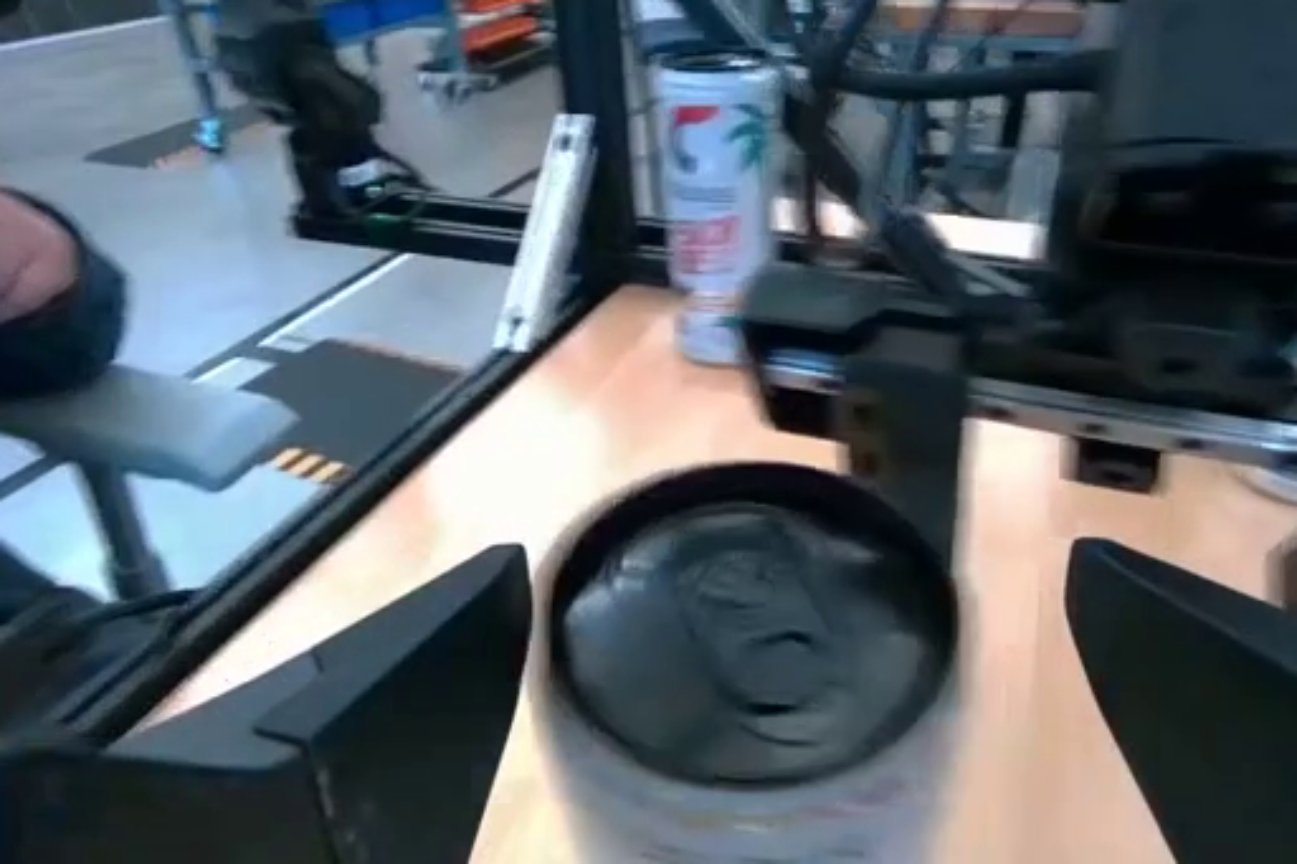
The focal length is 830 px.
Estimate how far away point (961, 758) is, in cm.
25.4
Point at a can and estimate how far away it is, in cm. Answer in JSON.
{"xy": [718, 82], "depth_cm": 37.2}
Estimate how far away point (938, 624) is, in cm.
12.0
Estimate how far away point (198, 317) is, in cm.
240.8
